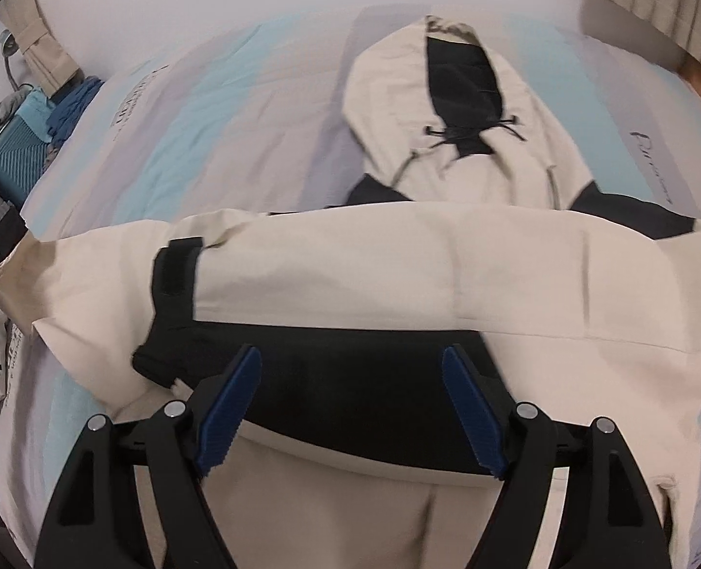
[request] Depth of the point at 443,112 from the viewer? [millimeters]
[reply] 251 millimeters.
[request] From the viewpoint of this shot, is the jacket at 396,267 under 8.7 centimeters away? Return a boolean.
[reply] False
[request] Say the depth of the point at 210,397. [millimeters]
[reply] 78 millimeters.
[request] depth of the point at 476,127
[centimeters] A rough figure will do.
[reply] 23 centimeters.
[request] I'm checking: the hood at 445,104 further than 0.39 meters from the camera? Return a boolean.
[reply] False
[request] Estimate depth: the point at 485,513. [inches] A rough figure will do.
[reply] 5 inches.
